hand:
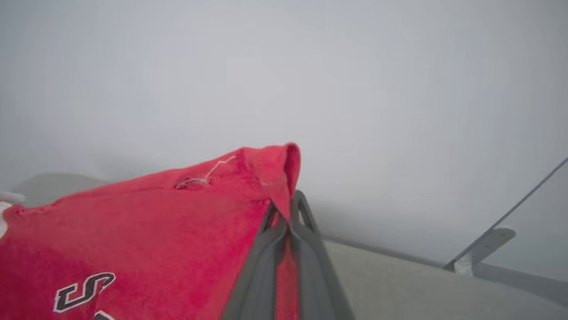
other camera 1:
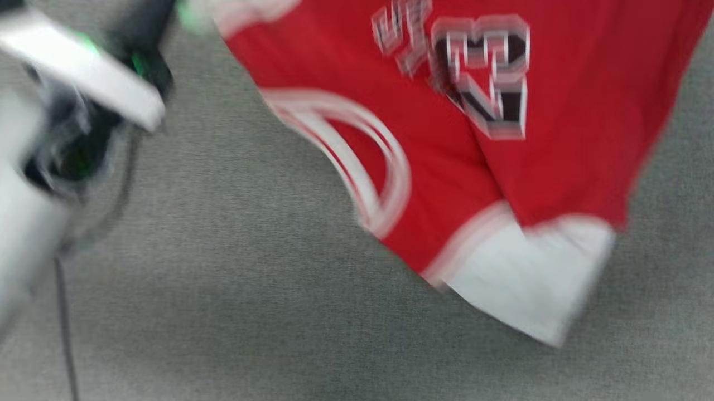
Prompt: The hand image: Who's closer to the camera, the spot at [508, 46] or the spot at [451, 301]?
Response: spot at [508, 46]

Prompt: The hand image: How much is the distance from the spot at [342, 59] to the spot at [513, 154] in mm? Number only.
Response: 248

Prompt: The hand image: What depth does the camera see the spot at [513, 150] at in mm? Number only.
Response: 260

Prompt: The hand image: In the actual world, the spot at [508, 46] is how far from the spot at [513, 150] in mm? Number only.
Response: 139

